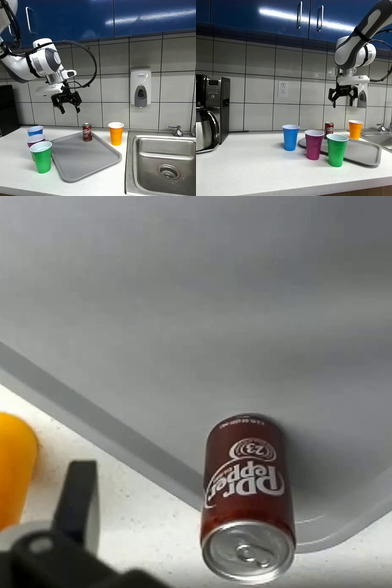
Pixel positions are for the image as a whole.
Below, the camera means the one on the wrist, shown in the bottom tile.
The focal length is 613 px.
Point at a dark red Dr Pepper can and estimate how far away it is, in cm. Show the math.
Pixel: (248, 474)
Opposite edges: (248, 413), (248, 584)
Size in the image = 584 − 413 = 171 px
True size ≈ 11.4 cm
Depth = focal length × true size ÷ size in the image = 613 × 11.4 ÷ 171 = 40.9 cm
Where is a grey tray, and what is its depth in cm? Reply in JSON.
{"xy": [243, 268], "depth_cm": 36.7}
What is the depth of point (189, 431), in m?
0.44
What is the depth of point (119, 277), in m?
0.38
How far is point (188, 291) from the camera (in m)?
0.38
